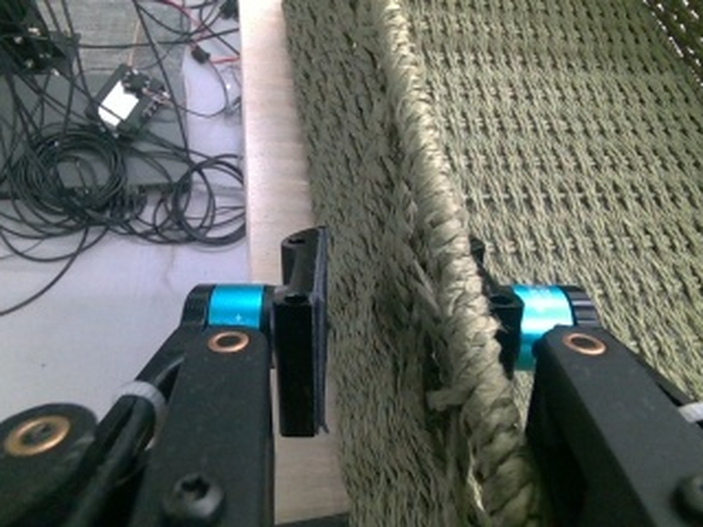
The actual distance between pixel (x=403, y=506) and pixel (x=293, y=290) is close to 0.049 m.
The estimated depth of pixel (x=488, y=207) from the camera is 0.230 m.
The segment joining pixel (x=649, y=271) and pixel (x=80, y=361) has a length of 0.855 m.
